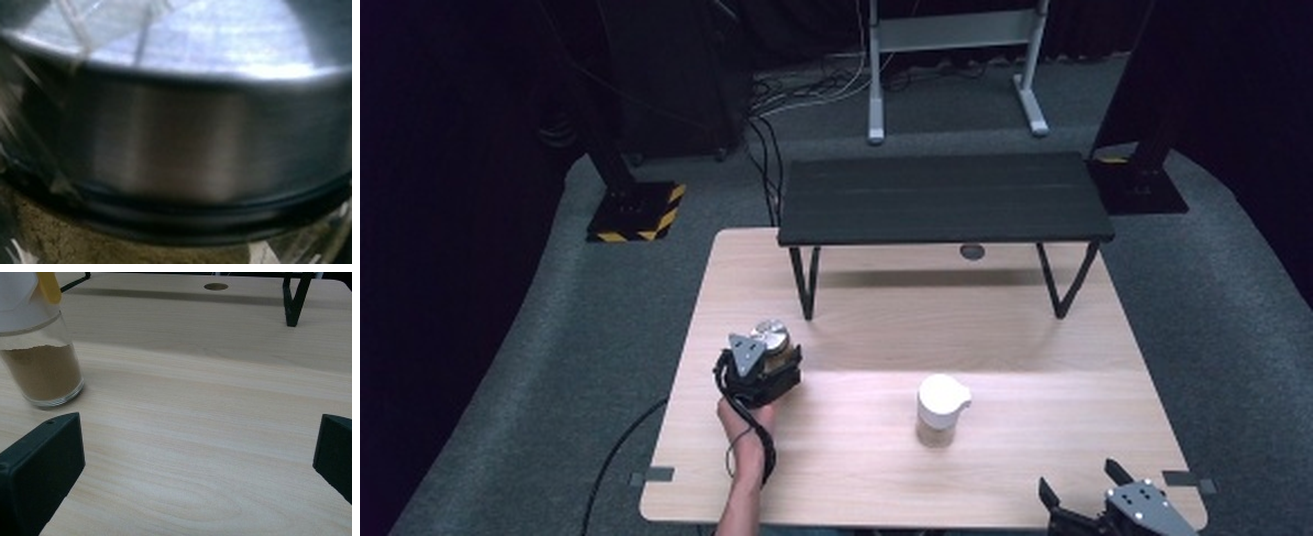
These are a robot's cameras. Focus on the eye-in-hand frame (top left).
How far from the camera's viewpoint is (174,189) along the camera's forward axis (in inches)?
2.01

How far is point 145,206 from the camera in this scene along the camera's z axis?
0.172 feet

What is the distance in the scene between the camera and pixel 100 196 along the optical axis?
52 millimetres

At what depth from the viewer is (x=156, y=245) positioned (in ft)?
0.18

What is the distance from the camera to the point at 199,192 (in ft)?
0.17

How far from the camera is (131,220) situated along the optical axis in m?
0.05
